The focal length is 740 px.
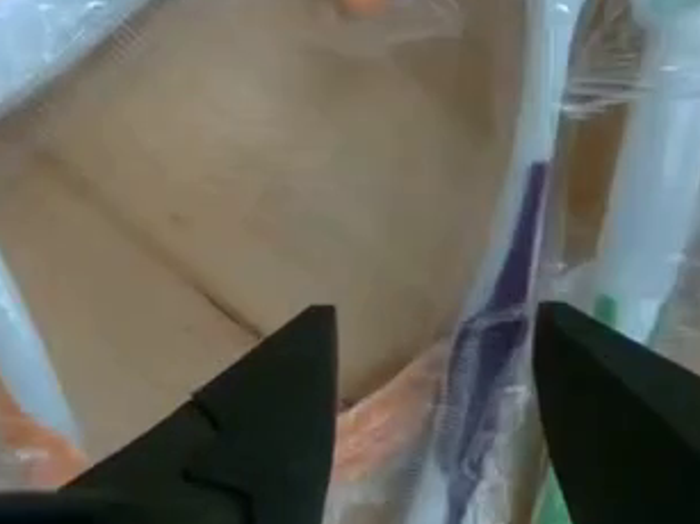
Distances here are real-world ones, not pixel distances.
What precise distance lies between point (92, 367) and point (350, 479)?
48mm

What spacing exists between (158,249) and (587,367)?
72mm

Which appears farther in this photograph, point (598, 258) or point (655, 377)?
point (598, 258)

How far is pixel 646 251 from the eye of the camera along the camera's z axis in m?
0.110

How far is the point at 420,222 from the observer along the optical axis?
12.1 centimetres

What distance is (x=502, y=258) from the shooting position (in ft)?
0.386

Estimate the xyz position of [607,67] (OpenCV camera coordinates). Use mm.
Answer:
(38, -29, 107)

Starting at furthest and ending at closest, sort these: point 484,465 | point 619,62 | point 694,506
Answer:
point 484,465
point 619,62
point 694,506

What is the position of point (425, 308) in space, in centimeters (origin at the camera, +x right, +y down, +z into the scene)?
(1.3, 0.8, 12.6)

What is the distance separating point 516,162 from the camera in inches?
4.49

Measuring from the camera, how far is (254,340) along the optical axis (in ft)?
0.421

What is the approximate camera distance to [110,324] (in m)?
0.128

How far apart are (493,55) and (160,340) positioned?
7.3 centimetres

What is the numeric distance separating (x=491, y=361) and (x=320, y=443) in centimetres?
4.2

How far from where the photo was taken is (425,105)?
0.116 metres

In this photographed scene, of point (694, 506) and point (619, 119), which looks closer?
point (694, 506)

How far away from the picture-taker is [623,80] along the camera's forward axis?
10.7cm

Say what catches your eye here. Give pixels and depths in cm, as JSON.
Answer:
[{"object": "green brush", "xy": [676, 62], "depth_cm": 10.3}, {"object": "purple grip", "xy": [518, 244], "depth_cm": 11.5}]
